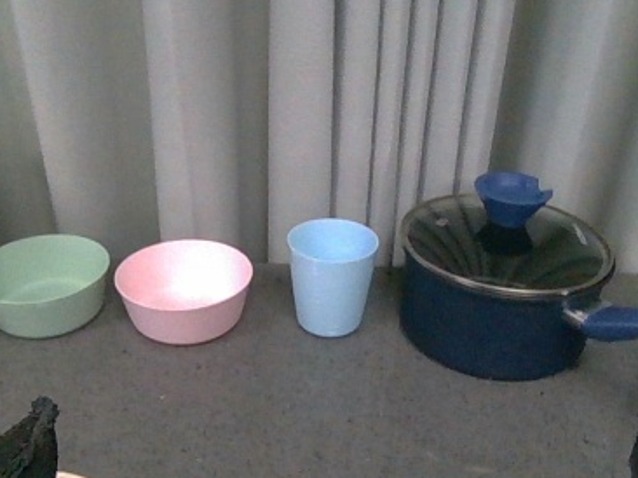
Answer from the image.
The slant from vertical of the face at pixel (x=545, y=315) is 2°.
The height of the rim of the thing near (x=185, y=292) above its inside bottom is 4.0 centimeters.
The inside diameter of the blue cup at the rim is 7.3 centimeters.
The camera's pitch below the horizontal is 28°.
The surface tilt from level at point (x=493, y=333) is 87°.
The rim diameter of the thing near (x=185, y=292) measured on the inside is 10.8 centimeters.
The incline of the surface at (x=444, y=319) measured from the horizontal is 87°.
